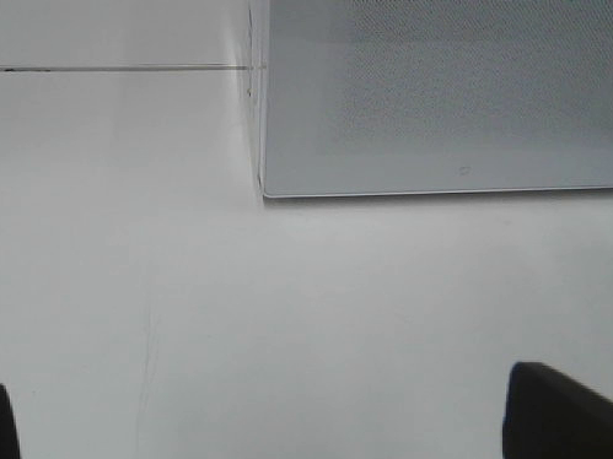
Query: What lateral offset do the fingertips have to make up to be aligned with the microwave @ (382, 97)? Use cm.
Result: It's 9.5 cm to the right.
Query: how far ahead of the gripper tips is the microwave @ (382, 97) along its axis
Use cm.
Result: Still 37.4 cm.
